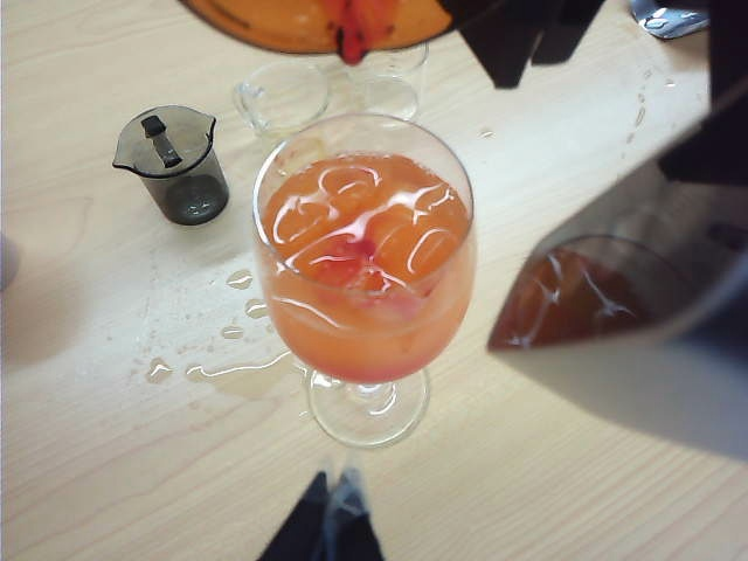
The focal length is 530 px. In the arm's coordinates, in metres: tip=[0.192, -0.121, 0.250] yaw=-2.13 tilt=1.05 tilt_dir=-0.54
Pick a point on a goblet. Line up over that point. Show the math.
Goblet: at (365, 274)
Going straight down, the gripper lands: below the image
Offset right in the image ≈ 0.000 m
Offset up in the image ≈ 0.072 m
Image right, in the arm's axes = (cos(yaw), sin(yaw)) = (cos(-2.13), sin(-2.13)) = (-0.531, -0.848)
Image up, in the arm's axes = (-sin(yaw), cos(yaw)) = (0.848, -0.531)
Move = offset right × image right + offset up × image up = 0.000 × (-0.531, -0.848) + 0.072 × (0.848, -0.531) = (0.061, -0.038) m
New position = tip + move = (0.192, -0.121) + (0.061, -0.038) = (0.253, -0.159) m
Distance to move = √(0.061² + (-0.038)²) = 0.072 m
Already lined up (within 0.02 m)? 0.072 ≥ 0.02, so no
